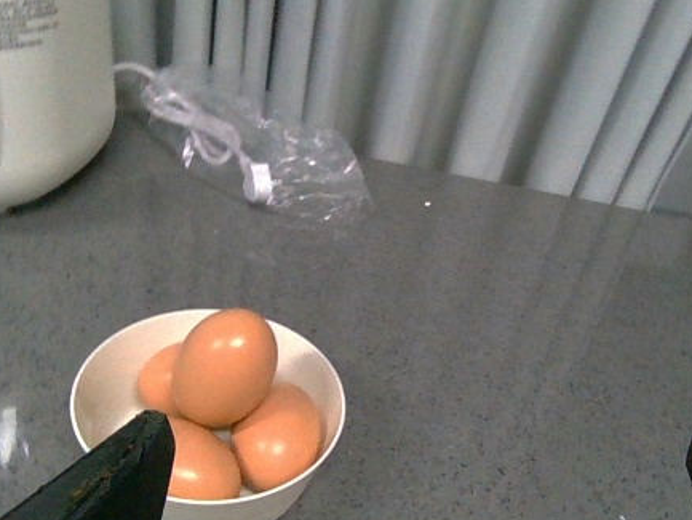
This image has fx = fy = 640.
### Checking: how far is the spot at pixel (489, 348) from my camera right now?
About 432 millimetres.

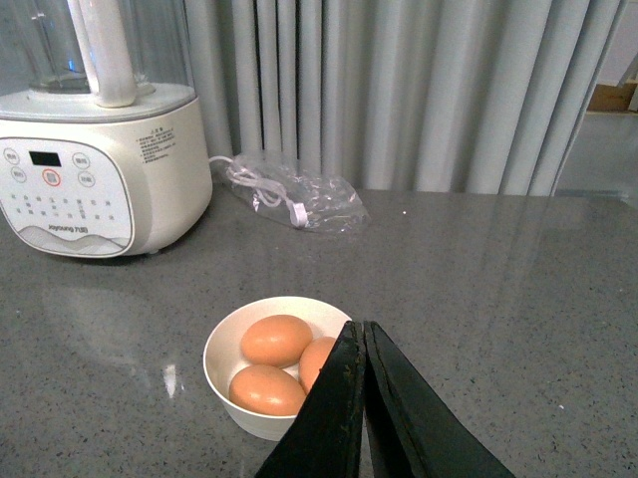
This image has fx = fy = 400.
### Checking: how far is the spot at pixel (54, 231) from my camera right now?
About 430 millimetres.

